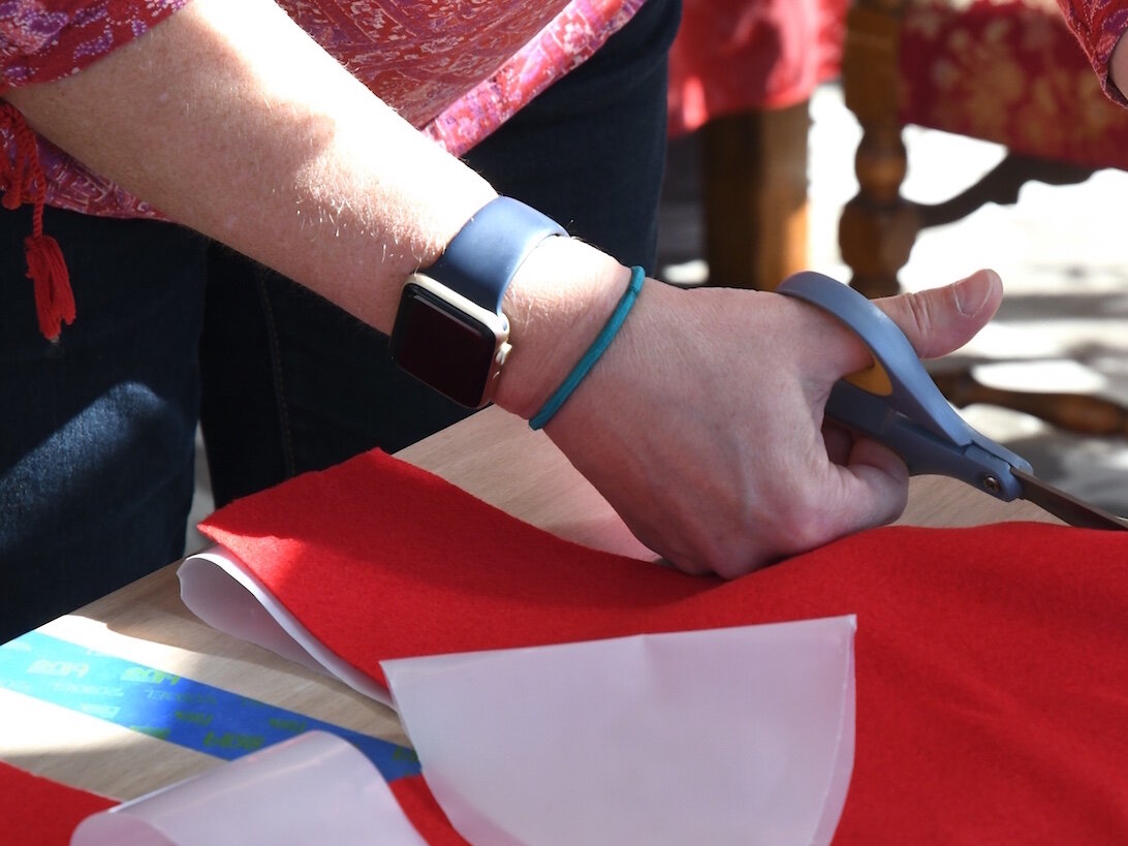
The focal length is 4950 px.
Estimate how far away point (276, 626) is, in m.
1.58
